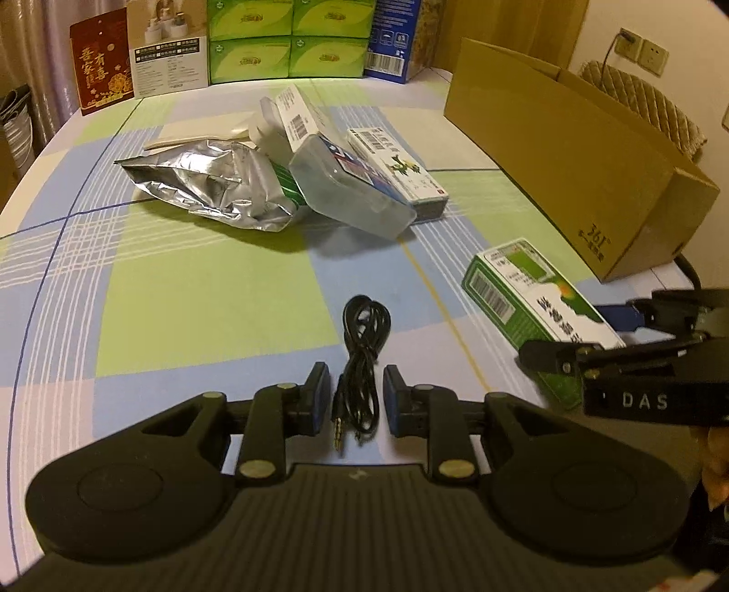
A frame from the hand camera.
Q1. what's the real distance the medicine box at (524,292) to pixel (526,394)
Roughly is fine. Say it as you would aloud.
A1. Six centimetres

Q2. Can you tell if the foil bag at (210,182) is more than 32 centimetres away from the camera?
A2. No

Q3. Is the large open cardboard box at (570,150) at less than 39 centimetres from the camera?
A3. Yes

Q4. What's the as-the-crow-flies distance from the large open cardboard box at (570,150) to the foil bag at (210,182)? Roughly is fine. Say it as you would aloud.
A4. Thirty-one centimetres

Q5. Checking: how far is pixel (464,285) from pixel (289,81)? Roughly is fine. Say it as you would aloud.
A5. Forty-five centimetres

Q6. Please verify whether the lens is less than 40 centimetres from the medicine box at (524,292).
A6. Yes

